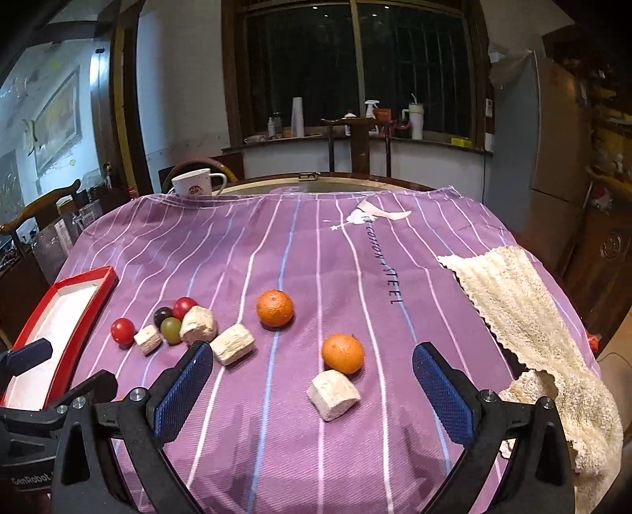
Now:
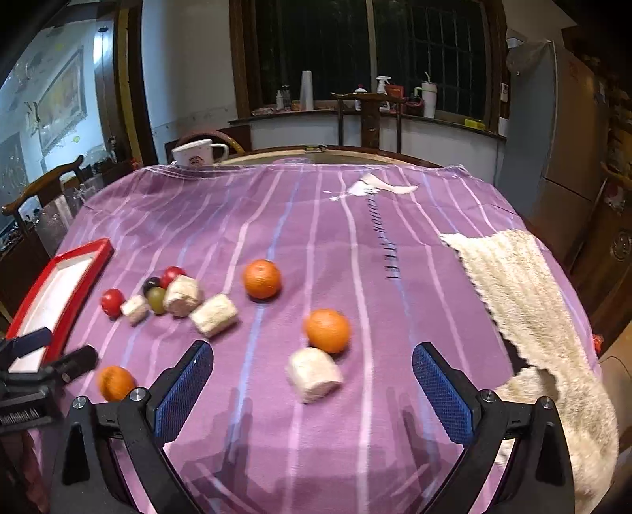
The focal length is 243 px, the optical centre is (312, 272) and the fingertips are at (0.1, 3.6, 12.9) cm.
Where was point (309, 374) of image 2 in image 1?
[330, 394]
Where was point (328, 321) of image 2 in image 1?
[344, 345]
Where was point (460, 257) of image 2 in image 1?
[457, 277]
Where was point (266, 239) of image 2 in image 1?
[273, 269]
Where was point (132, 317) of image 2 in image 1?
[144, 346]
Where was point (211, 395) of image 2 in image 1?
[236, 420]
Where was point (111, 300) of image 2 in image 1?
[121, 329]
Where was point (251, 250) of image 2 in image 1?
[259, 280]
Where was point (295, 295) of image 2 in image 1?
[306, 322]
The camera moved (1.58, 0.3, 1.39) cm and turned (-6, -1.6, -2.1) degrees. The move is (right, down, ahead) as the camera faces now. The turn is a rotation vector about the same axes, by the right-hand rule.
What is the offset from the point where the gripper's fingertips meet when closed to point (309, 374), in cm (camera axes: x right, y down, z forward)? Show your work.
In image 1: (330, 394)
Lens distortion: too large to triangulate
Depth ~ 14.3 cm
Right of the camera ~ -0.2 cm
Down from the camera ~ 6.4 cm
Offset = (right, down, depth) - fingertips = (-0.2, 6.4, 14.3) - (0.1, 3.6, 12.9) = (-0.3, 2.8, 1.4) cm
Would closing now pinch that exact spot? no
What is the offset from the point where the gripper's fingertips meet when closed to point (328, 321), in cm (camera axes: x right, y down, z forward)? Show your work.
In image 1: (344, 345)
Lens distortion: small
Corrected for the turn = (344, 345) rotated by (6, 1.6, 2.1) degrees = (348, 319)
Disparity in x = 348 - 328 = 20 px
Pixels from centre = 348 - 312 = 36 px
Depth = (focal length * move right - pixels from centre * move ahead) / disparity = (243 * 1.58 - 36 * 1.39) / 20 = (383.94 - 50.04) / 20 = 333.9 / 20 = 16.7 cm
Right of the camera = (x - centre x) * depth / focal length = (328 - 312) * 16.7 / 243 = 1.1 cm
Down from the camera = (y - centre y) * depth / focal length = (321 - 272) * 16.7 / 243 = 3.4 cm
Offset = (right, down, depth) - fingertips = (1.1, 3.4, 16.7) - (0.1, 3.6, 12.9) = (1.0, -0.2, 3.8) cm
Would closing now pinch that exact spot? no
